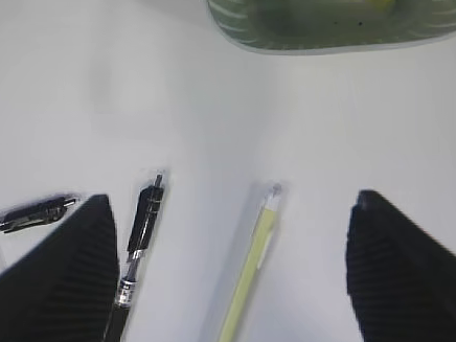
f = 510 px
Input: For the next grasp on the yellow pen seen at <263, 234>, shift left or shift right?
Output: Right.
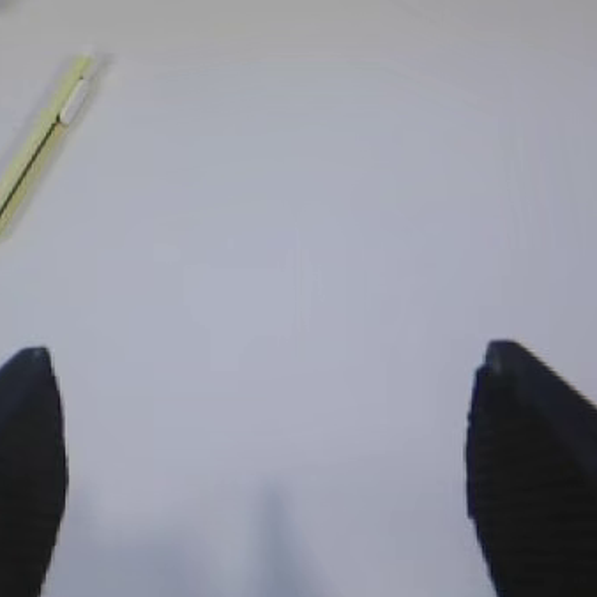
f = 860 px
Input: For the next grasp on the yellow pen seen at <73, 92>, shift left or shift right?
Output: Left.
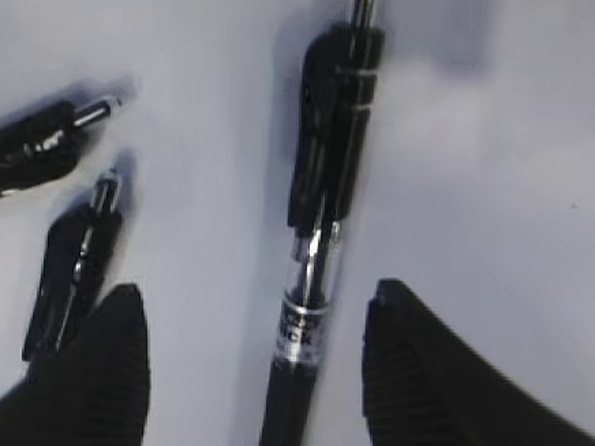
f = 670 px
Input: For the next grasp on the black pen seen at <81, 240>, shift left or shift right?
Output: Left.
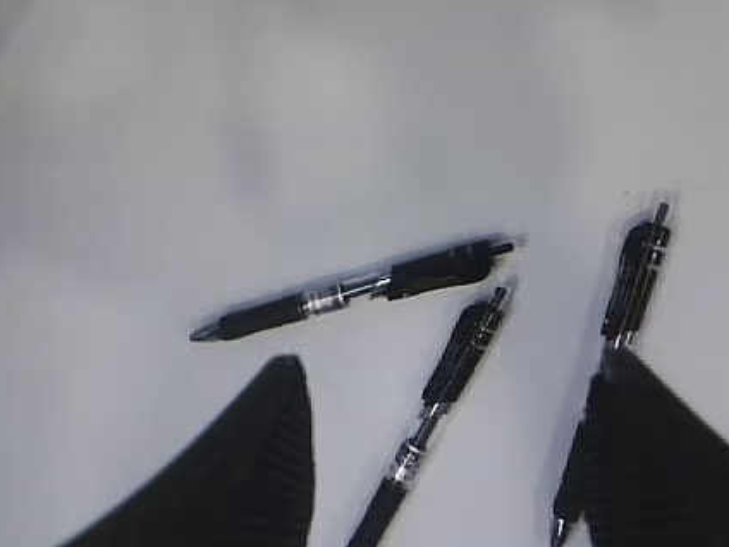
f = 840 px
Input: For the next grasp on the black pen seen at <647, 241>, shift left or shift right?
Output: Right.
